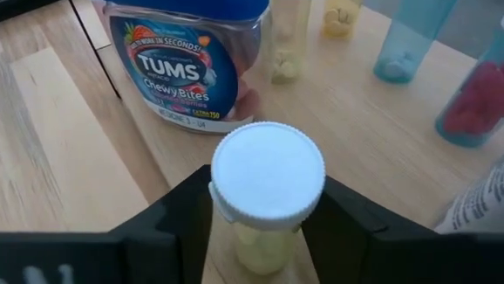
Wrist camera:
<question>Horizontally in the camera view, the space between the big blue bottle at 186,48 and the white cap at 267,175 lies on which side of the white cap at 267,175, right or left?
1) left 2) right</question>
<answer>1</answer>
<question>If the big blue bottle at 186,48 is pushed straight away from the white cap at 267,175, which way does the big blue bottle at 186,48 slide in the image, right or left?
1) left 2) right</question>
<answer>1</answer>
<question>If you set aside whichever of the white cap at 267,175 and the big blue bottle at 186,48 is farther from the camera, is the white cap at 267,175 what remains?
1) yes 2) no</question>
<answer>1</answer>
<question>For a time-of-flight sensor at the lens, would the white cap at 267,175 or the big blue bottle at 186,48 return its echo later? Choose the big blue bottle at 186,48 or the white cap at 267,175.
1) the big blue bottle 2) the white cap</question>
<answer>1</answer>
